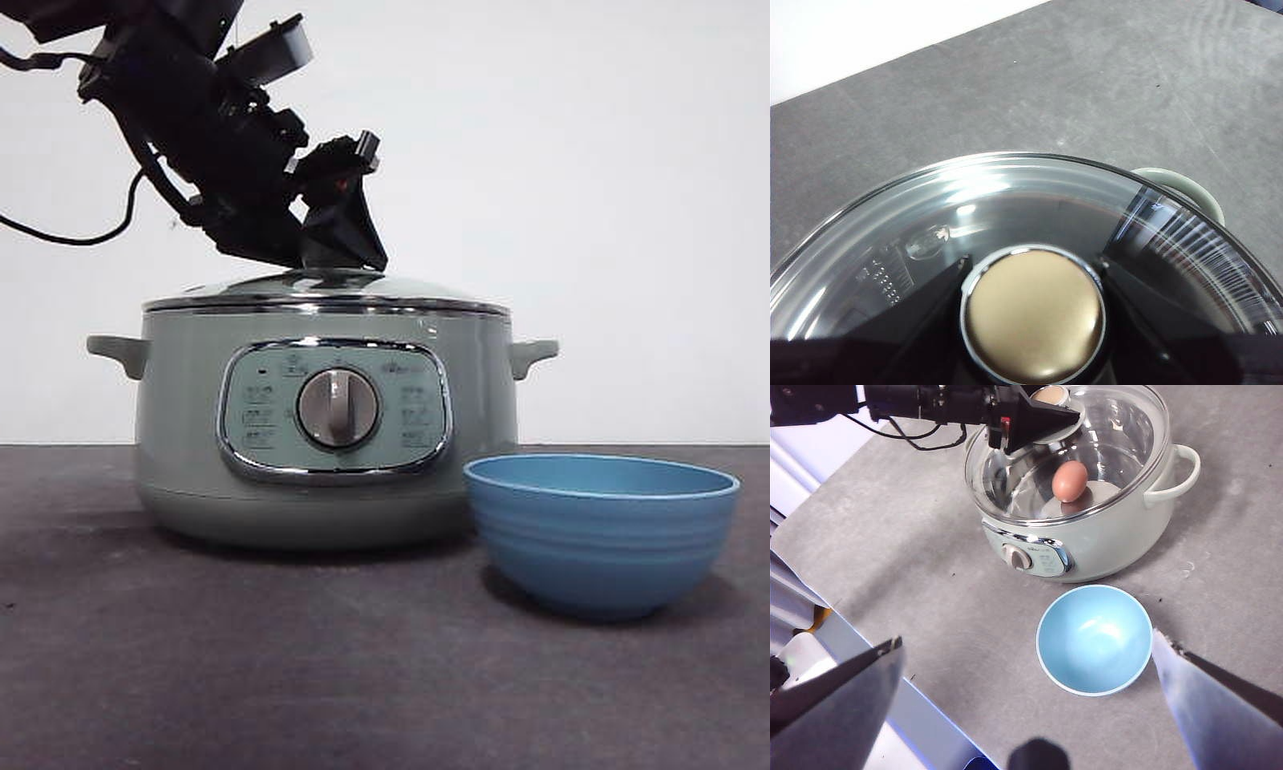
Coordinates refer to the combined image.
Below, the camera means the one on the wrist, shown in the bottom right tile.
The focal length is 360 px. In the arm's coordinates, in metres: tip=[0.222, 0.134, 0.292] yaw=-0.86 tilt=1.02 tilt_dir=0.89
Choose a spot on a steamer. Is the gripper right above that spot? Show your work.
Steamer: at (1106, 546)
Where the gripper would land: (1107, 767)
Offset right in the image ≈ 0.032 m
Offset up in the image ≈ 0.200 m
Image right, in the arm's axes = (cos(yaw), sin(yaw)) = (cos(-0.86), sin(-0.86)) = (0.652, -0.758)
Image up, in the arm's axes = (-sin(yaw), cos(yaw)) = (0.758, 0.652)
Move = offset right * image right + offset up * image up = 0.032 * (0.652, -0.758) + 0.200 * (0.758, 0.652) = (0.172, 0.106) m
Target = tip + move = (0.222, 0.134) + (0.172, 0.106) = (0.394, 0.240) m
Length of the move = sqrt(0.172^2 + 0.106^2) = 0.202 m
Lined up (within 0.02 m)? 0.202 >= 0.02, so no
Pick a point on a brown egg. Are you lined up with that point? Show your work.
Brown egg: at (1068, 480)
Where the gripper would land: (1107, 767)
Offset right in the image ≈ -0.003 m
Offset up in the image ≈ 0.305 m
Image right, in the arm's axes = (cos(yaw), sin(yaw)) = (cos(-0.86), sin(-0.86)) = (0.652, -0.758)
Image up, in the arm's axes = (-sin(yaw), cos(yaw)) = (0.758, 0.652)
Move = offset right * image right + offset up * image up = -0.003 * (0.652, -0.758) + 0.305 * (0.758, 0.652) = (0.229, 0.201) m
Target = tip + move = (0.222, 0.134) + (0.229, 0.201) = (0.451, 0.335) m
Length of the move = sqrt(0.229^2 + 0.201^2) = 0.305 m
Lined up (within 0.02 m)? 0.305 >= 0.02, so no
